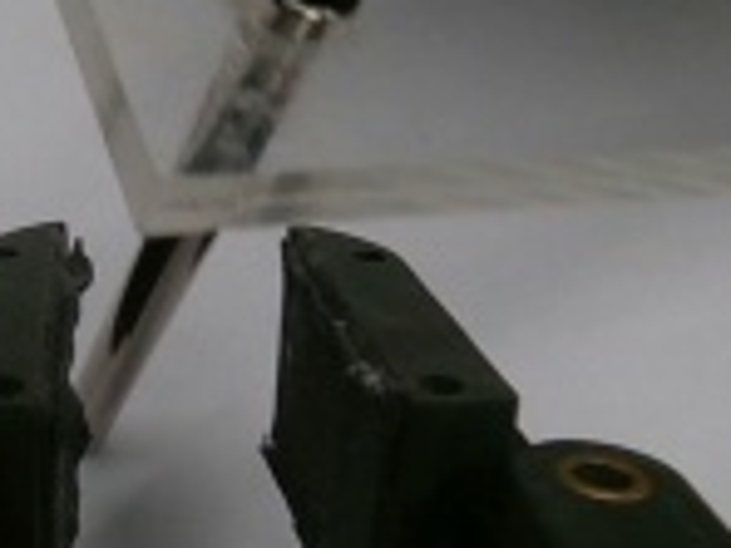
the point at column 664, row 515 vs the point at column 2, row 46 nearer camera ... point at column 664, row 515
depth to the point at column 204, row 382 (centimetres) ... 13.1
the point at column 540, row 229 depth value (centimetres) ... 15.8
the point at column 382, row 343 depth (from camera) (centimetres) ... 8.4
